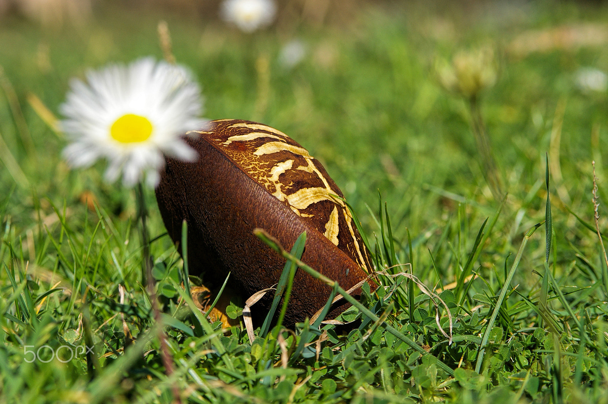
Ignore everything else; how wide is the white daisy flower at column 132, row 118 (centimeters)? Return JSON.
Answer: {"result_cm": 2.5}
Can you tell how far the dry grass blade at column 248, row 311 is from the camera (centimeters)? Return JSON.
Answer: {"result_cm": 14.1}
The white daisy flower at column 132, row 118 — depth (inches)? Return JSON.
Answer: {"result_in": 4.8}
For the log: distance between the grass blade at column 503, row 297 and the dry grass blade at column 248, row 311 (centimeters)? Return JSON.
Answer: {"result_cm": 5.4}
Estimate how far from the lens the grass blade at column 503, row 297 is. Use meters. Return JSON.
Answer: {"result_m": 0.140}
